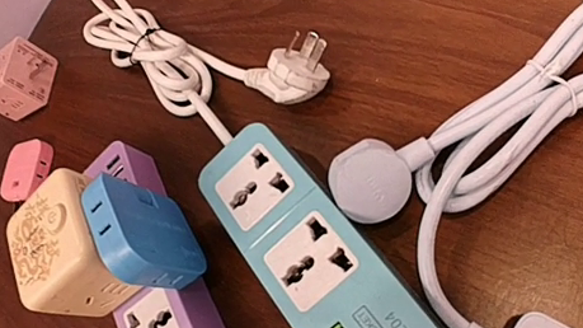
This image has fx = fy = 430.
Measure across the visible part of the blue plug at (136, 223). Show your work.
Real size ≈ 5.9 cm
Opposite edges: (113, 177), (168, 288)
Size in pixels = √((168 - 113)² + (288 - 177)²) = 124 px
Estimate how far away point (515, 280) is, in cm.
17.8
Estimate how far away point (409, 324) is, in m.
0.164
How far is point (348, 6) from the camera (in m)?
0.255
